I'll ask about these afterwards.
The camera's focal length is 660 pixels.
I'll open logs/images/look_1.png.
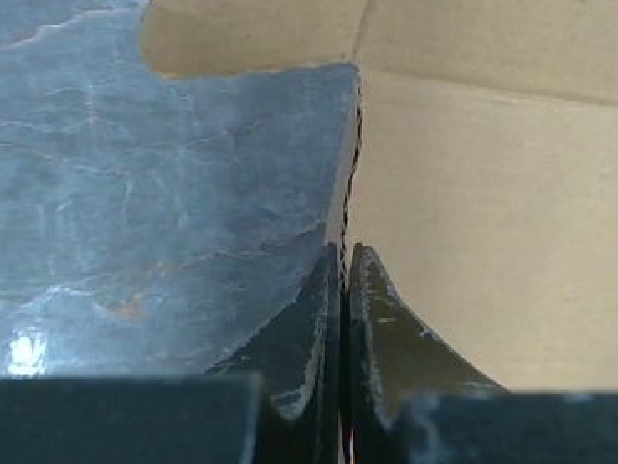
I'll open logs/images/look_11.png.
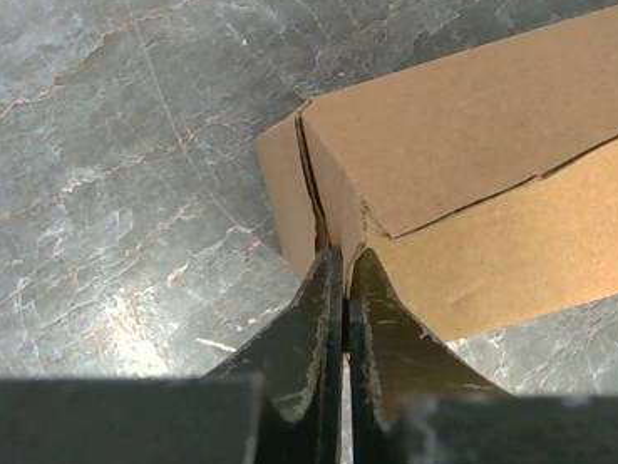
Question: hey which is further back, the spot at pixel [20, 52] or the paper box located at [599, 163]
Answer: the spot at pixel [20, 52]

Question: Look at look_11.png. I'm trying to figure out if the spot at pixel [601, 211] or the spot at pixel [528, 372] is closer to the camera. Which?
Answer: the spot at pixel [601, 211]

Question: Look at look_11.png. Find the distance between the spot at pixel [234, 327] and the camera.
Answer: 0.332 metres

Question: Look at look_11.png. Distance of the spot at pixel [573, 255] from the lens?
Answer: 0.158 metres

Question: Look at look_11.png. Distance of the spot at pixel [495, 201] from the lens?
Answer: 0.149 metres

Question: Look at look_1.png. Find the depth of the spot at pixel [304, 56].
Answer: 0.145 metres

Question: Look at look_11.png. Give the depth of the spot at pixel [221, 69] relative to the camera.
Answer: 0.326 metres

